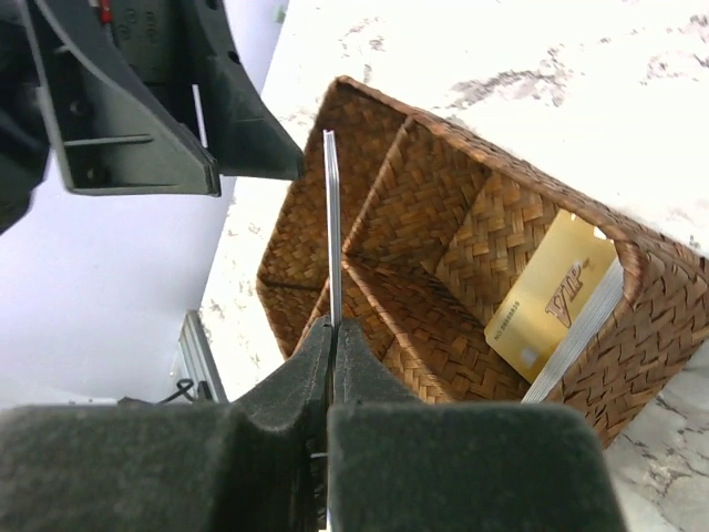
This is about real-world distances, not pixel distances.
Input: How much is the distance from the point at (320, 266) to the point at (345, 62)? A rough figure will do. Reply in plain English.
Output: My estimate is 9 in.
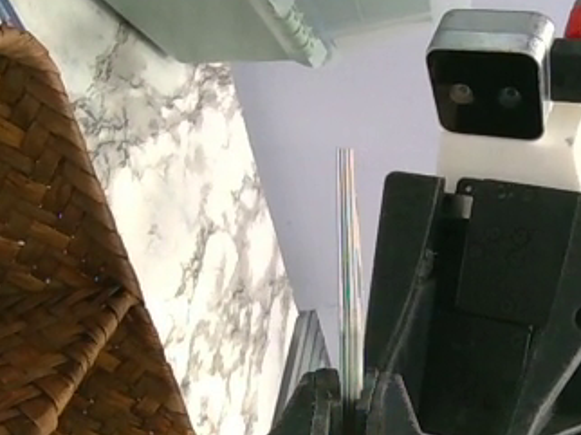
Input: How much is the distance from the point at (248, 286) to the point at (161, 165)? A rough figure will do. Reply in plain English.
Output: My estimate is 7 in.
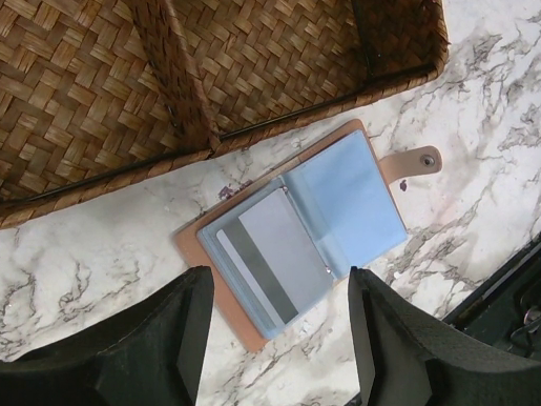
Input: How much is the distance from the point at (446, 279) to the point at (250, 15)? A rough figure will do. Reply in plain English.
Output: My estimate is 11 in.
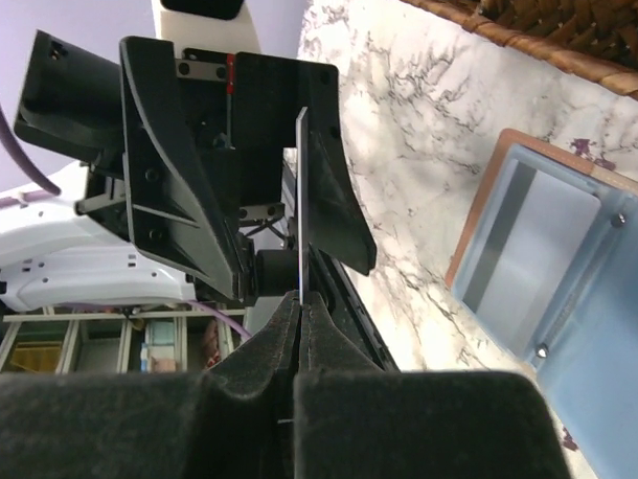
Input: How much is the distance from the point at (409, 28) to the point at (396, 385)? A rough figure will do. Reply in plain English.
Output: My estimate is 14 in.
